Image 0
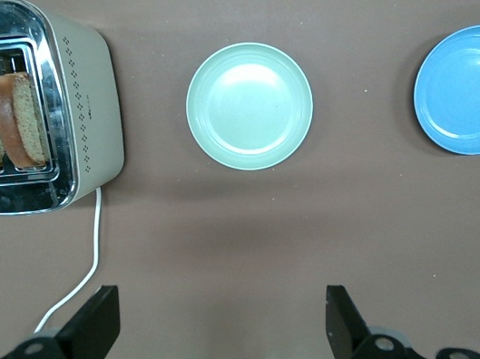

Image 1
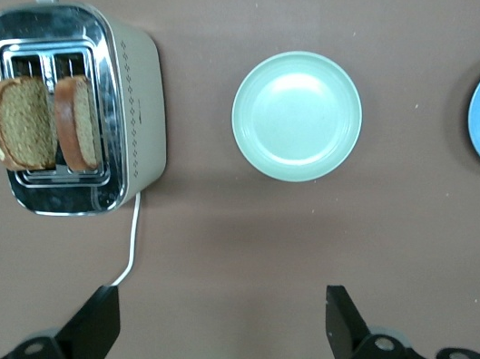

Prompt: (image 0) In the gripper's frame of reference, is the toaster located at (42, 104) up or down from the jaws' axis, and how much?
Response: Up 104 millimeters.

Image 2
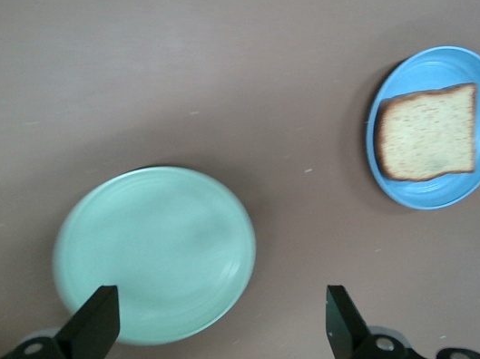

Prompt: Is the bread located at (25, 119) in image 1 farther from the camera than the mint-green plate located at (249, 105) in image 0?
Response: No.

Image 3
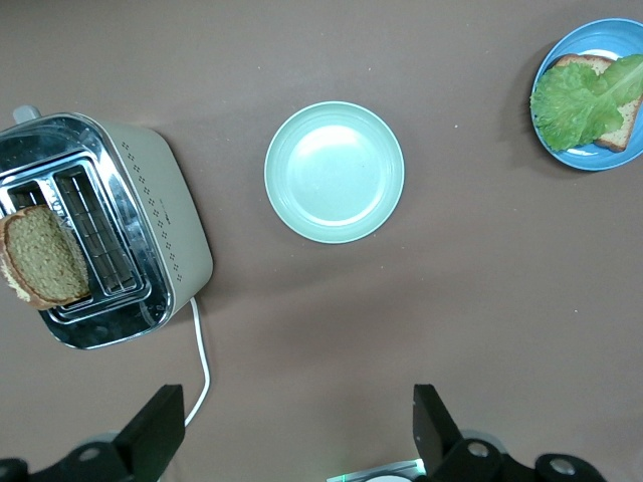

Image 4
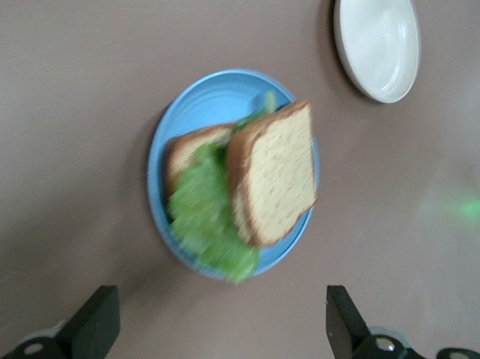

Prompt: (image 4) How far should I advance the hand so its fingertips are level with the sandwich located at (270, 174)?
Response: About 140 millimeters.

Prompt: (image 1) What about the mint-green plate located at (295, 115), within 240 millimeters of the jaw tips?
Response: No.

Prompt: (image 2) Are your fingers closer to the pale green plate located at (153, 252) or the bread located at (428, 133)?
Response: The pale green plate.

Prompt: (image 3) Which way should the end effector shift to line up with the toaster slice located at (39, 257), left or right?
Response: Left.

